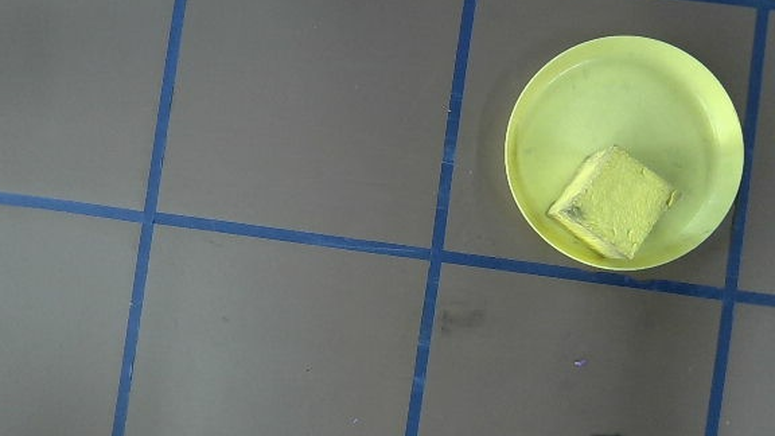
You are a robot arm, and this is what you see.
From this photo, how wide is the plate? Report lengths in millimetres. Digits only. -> 183
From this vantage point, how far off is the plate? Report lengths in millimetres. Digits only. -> 501
